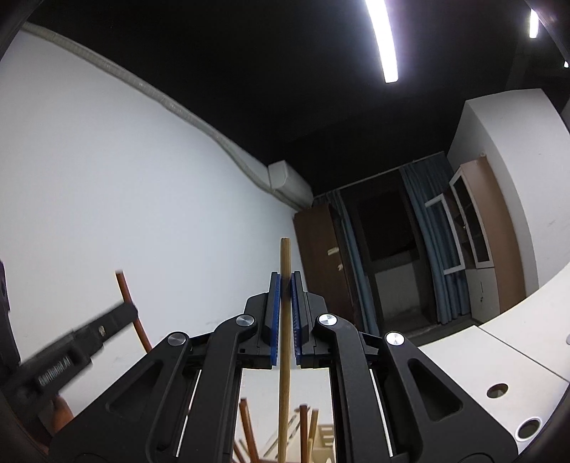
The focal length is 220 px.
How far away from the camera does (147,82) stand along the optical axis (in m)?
1.01

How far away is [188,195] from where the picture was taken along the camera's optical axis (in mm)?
1231

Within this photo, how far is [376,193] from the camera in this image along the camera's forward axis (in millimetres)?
3298

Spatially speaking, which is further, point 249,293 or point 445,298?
point 445,298

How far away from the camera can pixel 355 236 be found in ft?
11.02

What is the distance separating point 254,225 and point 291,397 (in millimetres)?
1419

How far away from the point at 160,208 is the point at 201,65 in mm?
1222

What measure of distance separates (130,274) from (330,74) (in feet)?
7.00

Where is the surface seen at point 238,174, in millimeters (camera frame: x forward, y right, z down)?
(1874, -396, -451)

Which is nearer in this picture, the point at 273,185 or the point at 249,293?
the point at 249,293

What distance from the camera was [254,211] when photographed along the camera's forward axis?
1.93m

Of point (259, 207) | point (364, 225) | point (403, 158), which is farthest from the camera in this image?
point (364, 225)

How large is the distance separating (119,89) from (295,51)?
137.2cm

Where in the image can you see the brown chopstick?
(125,289)

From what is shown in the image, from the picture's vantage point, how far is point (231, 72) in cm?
151.5

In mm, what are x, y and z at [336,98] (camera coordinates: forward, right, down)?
(1935, 544, -1307)

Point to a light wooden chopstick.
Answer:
(285, 264)

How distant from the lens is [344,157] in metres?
2.87

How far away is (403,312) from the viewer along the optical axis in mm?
3047
